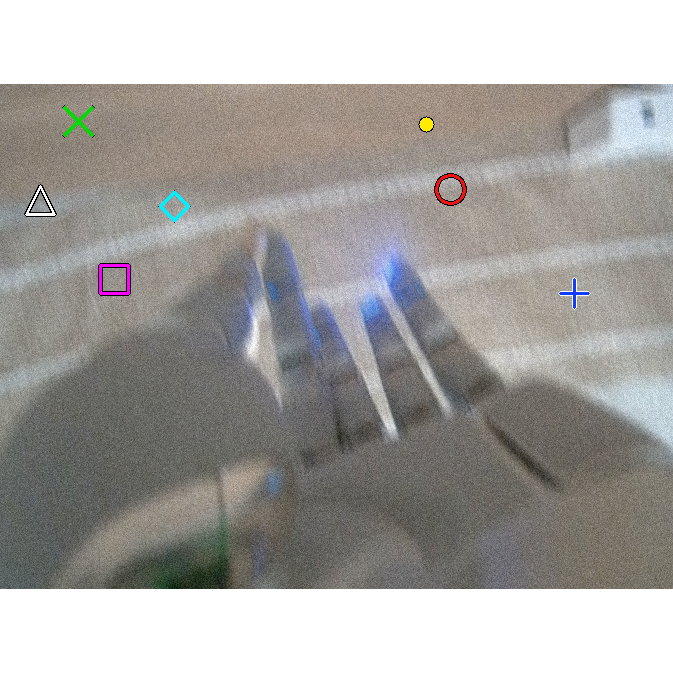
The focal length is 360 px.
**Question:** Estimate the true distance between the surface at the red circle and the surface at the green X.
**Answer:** roughly 0.369 m

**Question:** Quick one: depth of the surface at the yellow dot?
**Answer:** roughly 0.387 m

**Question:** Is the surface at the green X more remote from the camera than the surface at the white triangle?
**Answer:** no

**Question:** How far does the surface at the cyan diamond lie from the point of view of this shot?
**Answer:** roughly 0.431 m

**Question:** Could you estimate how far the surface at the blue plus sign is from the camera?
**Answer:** roughly 0.458 m

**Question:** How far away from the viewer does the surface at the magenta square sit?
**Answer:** roughly 0.446 m

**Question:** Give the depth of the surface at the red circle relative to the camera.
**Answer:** roughly 0.438 m

